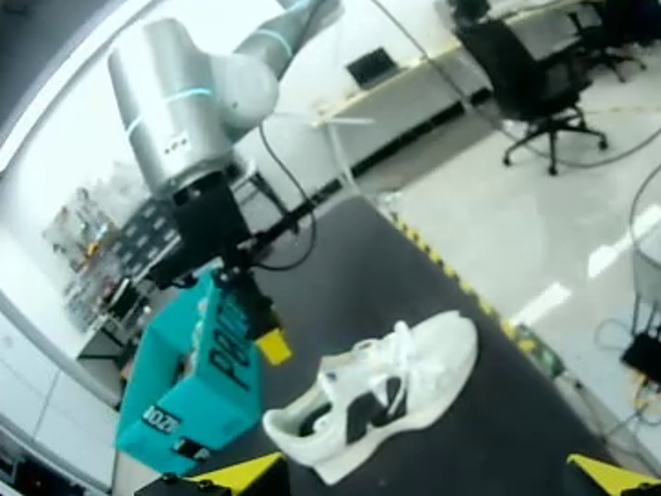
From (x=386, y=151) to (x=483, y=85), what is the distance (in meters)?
1.189

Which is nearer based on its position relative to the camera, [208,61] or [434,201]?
[208,61]

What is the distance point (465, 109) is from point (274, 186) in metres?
1.929

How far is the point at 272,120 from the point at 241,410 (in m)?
2.894

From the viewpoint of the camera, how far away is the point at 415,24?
9.796ft

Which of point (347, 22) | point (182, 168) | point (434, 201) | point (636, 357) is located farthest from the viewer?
point (347, 22)

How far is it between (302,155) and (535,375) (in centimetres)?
311.3

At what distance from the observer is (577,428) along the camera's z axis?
30.3 centimetres

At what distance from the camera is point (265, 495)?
0.088 m

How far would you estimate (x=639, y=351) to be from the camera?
81.8cm

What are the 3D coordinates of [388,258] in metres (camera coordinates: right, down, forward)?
(0.115, 0.020, 0.766)

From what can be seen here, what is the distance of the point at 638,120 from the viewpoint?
5.959 feet

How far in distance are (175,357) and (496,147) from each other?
241.5cm

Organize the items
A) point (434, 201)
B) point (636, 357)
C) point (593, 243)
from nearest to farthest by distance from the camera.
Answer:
1. point (636, 357)
2. point (593, 243)
3. point (434, 201)

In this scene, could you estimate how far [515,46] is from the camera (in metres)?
1.579

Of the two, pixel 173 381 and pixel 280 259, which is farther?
pixel 280 259

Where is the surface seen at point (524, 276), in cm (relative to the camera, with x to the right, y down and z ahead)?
(81.2, 10.6, 148.9)

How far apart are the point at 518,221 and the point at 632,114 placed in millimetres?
1287

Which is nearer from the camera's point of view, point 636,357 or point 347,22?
point 636,357

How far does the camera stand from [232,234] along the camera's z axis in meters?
0.366

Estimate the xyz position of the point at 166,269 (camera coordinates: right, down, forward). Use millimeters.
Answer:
(-161, 14, 355)

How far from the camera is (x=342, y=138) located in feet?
11.245

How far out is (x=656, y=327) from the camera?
83.2 cm
